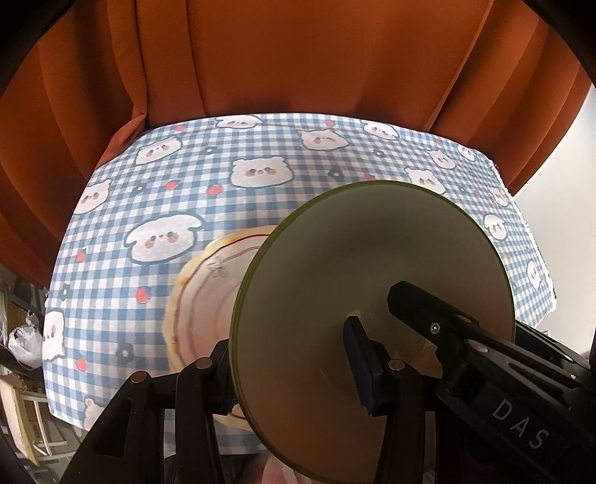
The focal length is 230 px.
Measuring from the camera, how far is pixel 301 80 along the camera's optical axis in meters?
0.377

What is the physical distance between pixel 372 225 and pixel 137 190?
1.238 ft

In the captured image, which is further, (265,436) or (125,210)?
(125,210)

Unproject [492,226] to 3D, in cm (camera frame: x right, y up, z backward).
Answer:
(45.2, 7.9, -39.4)

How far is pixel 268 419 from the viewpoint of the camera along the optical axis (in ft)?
0.222

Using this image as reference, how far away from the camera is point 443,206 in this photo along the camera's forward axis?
0.292 ft

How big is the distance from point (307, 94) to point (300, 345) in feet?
1.684

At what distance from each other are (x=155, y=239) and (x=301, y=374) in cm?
27.1

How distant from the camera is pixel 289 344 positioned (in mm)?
96

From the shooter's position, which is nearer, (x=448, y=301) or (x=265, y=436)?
(x=265, y=436)

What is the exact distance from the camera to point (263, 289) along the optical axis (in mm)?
81

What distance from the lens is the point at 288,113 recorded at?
0.445m

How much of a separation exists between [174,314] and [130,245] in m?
0.154

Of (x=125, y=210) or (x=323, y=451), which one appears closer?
(x=323, y=451)

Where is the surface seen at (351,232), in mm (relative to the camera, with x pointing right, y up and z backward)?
(24, 13, -104)

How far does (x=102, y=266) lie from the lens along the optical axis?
23.3 cm

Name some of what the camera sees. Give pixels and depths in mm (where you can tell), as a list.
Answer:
- orange curtain [298, 56]
- green plate [335, 268]: 112 mm
- blue-and-white checked cloth [224, 186]: 322 mm
- cream plate [209, 294]: 205 mm

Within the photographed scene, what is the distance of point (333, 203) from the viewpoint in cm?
9.0
